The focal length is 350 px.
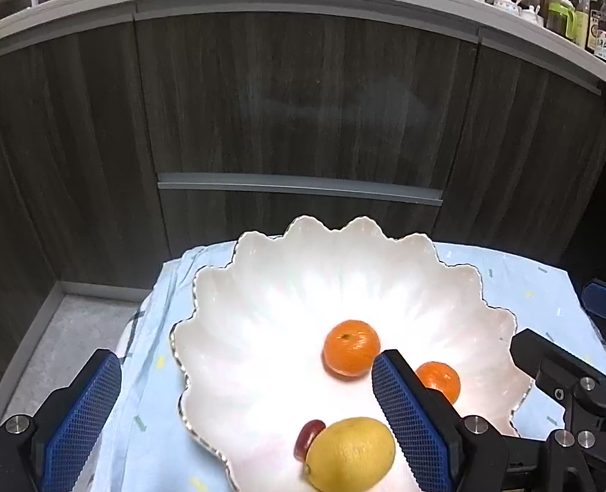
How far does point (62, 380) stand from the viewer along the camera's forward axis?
27.16 inches

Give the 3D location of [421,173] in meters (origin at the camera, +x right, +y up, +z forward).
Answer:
(0.238, 0.143, 0.653)

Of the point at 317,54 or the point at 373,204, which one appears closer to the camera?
the point at 317,54

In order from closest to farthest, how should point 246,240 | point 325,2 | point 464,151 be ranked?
point 246,240 → point 325,2 → point 464,151

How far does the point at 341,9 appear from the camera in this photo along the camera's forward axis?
461mm

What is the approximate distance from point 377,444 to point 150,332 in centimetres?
21.9

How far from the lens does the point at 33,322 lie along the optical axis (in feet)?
2.32

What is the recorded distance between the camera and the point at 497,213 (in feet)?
2.33

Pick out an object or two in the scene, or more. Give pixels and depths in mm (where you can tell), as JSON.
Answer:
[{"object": "lemon", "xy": [350, 456], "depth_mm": 182}, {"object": "red grape", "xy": [309, 439]}, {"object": "floor", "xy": [63, 344], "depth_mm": 771}, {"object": "white scalloped bowl", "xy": [251, 281], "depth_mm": 310}]

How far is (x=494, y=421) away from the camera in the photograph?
0.710 ft

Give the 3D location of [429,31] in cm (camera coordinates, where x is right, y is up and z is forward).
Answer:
(22.7, 35.5, 47.9)

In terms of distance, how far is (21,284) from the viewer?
0.66 meters

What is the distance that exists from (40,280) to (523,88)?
1222mm

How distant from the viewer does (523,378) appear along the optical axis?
0.23 metres

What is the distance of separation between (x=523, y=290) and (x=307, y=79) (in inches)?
17.96

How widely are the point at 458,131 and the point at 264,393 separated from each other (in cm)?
57.6

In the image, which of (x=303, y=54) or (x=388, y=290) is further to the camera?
(x=303, y=54)

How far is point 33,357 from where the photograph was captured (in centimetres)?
71.2
